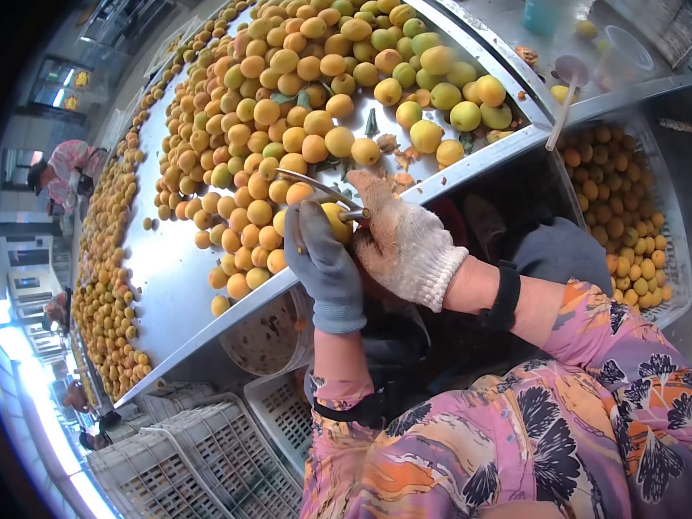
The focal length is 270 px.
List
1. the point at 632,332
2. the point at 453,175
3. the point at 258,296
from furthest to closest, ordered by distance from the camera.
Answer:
the point at 258,296
the point at 453,175
the point at 632,332

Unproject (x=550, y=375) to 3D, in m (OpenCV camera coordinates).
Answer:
(0.188, 0.111, 0.178)

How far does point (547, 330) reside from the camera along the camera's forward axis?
18.4cm

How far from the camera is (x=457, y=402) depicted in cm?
23.7

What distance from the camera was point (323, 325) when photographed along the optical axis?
0.26 meters

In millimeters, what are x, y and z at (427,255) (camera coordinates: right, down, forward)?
(69, -4, 219)

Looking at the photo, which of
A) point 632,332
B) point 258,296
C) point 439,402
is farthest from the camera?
point 258,296

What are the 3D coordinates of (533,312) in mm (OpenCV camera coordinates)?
(164, 47, 189)

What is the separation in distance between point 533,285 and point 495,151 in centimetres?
16.7

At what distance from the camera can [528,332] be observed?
0.20 m

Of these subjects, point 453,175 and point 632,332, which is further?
point 453,175

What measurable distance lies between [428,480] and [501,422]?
0.09 m

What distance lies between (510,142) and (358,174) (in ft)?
0.64

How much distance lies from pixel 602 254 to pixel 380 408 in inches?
13.03

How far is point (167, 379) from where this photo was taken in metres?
1.24

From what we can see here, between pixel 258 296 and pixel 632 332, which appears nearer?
pixel 632 332

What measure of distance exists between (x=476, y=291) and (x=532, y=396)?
11.5cm

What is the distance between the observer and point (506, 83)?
25.0cm

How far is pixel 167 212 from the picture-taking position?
565 mm

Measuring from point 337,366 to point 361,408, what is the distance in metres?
0.07

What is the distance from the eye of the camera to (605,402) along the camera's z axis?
0.339 feet

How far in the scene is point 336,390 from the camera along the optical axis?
252 mm
